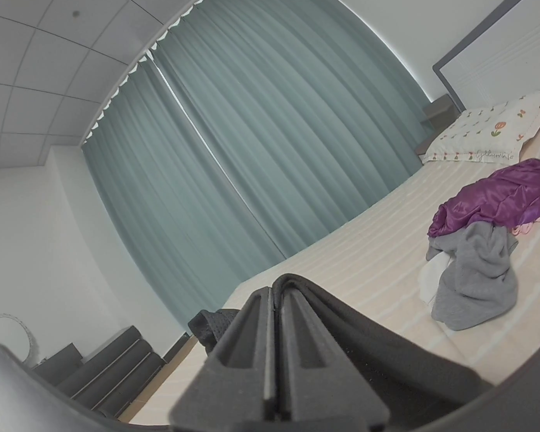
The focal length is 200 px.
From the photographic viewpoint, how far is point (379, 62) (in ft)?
3.783

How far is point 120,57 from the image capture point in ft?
4.561

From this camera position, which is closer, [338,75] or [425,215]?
[425,215]

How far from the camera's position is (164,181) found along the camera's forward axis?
179.6 centimetres

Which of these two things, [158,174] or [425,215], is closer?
[425,215]

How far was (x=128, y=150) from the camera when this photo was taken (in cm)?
183.6

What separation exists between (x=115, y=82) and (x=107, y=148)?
2.621ft

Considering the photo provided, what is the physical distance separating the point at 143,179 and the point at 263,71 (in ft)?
5.182

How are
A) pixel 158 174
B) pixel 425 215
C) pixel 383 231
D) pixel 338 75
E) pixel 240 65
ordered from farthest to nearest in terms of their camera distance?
pixel 158 174
pixel 240 65
pixel 338 75
pixel 383 231
pixel 425 215

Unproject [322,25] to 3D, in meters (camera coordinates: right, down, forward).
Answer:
(0.430, -1.516, 1.158)

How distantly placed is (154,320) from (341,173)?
2.440 meters

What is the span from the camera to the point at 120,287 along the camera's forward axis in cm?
185.0

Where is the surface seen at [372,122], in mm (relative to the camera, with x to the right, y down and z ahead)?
(773, -674, 1288)

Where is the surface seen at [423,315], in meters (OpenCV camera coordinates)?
(0.314, 0.215, 0.337)

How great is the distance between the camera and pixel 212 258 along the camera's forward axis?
6.093 ft

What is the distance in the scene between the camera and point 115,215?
6.835 ft

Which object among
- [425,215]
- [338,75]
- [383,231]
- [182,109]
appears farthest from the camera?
[182,109]

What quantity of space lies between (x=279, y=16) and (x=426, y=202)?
70.82 inches

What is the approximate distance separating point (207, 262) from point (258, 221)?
685 millimetres

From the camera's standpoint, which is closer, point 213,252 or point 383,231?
point 383,231

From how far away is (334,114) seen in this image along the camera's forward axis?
1334mm

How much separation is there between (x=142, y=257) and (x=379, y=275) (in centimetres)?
239.2

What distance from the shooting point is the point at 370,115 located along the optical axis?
1.278m
